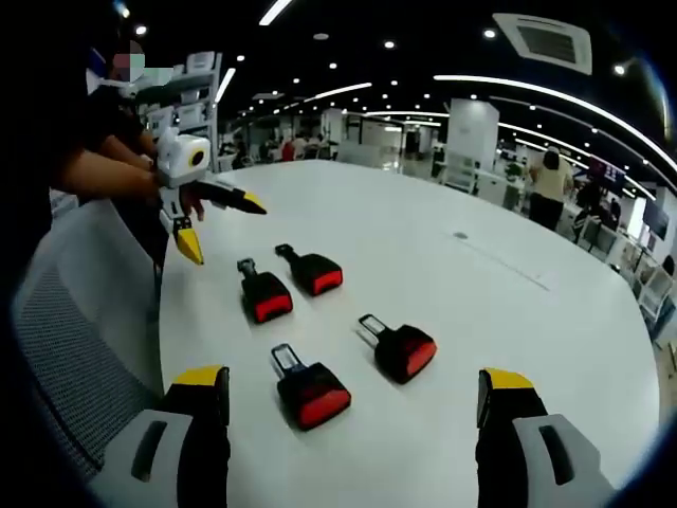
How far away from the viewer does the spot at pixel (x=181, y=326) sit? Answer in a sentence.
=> In this image, the depth of the spot at pixel (x=181, y=326) is roughly 22.5 centimeters.
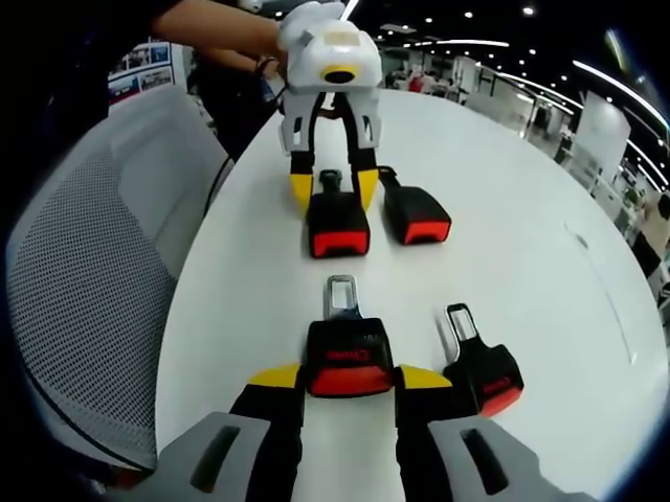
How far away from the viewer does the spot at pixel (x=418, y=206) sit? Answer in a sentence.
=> In this image, the depth of the spot at pixel (x=418, y=206) is roughly 20.8 centimeters.
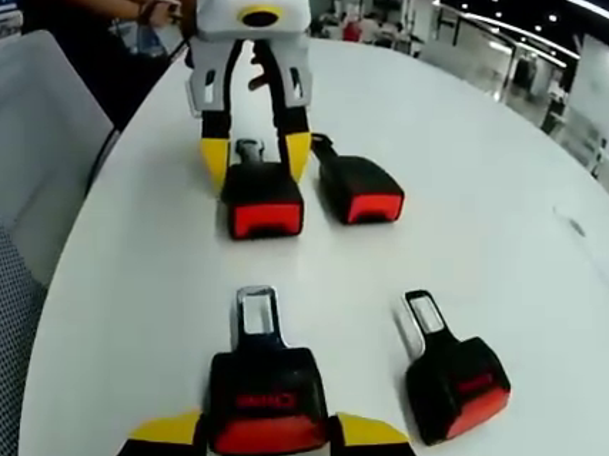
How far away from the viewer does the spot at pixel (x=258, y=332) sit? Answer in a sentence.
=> In this image, the depth of the spot at pixel (x=258, y=332) is roughly 14.8 centimeters.
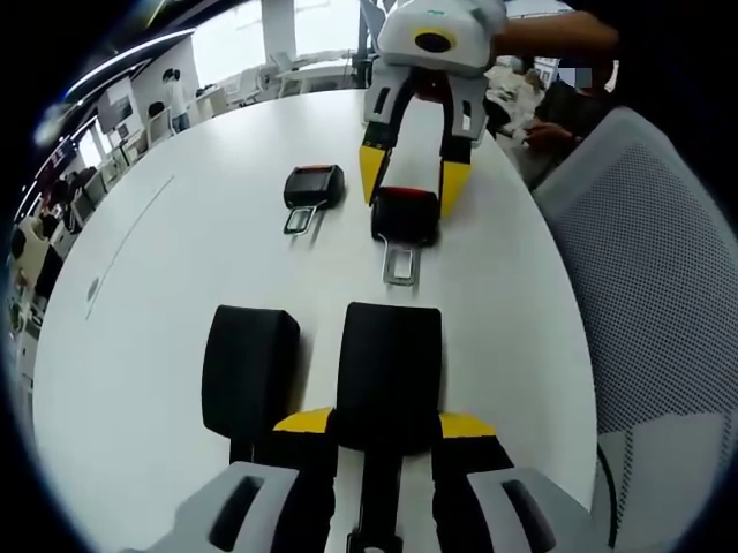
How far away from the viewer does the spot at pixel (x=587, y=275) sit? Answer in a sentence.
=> In this image, the depth of the spot at pixel (x=587, y=275) is roughly 17.4 centimeters.
